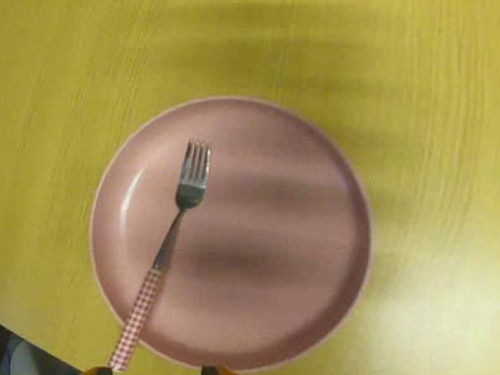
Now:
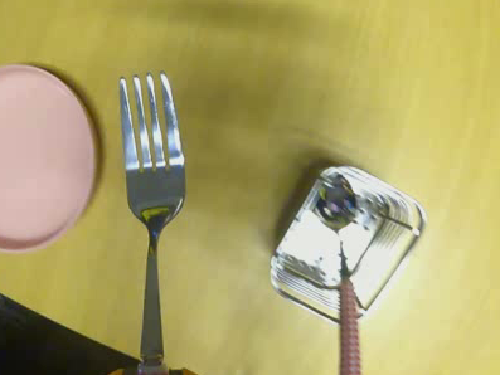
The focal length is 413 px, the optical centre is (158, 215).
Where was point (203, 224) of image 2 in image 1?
[496, 315]
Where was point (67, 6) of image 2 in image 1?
[268, 22]
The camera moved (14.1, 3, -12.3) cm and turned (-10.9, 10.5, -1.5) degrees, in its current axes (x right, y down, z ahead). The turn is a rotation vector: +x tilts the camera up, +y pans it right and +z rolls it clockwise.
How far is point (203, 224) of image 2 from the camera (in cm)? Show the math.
Match in image 1: (496, 315)
Lens distortion: too large to triangulate
Estimated depth ≈ 36.9 cm
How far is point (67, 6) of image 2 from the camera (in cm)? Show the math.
Match in image 1: (268, 22)
Lens distortion: too large to triangulate
Estimated depth ≈ 38.6 cm
